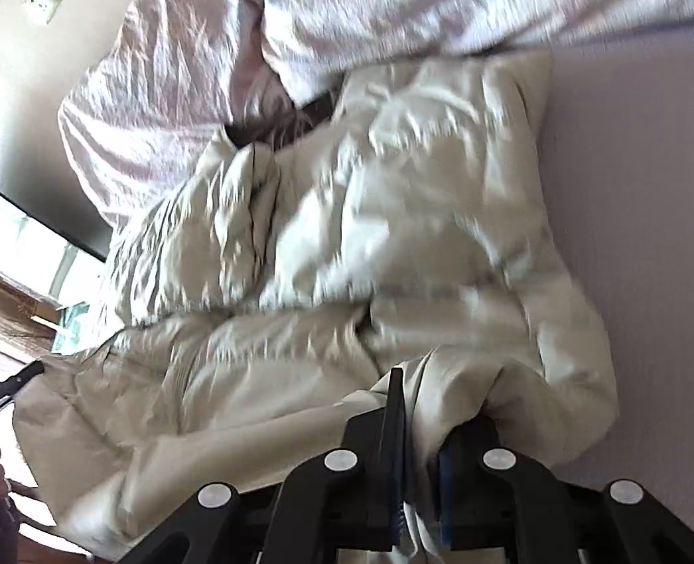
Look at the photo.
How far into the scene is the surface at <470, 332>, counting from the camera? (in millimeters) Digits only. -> 178
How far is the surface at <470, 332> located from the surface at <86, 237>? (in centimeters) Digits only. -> 128.9
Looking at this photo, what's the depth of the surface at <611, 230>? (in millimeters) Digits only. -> 186
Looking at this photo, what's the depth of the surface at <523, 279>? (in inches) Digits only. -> 6.9
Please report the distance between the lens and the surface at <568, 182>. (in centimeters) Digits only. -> 21.5
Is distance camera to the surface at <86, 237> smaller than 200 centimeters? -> yes
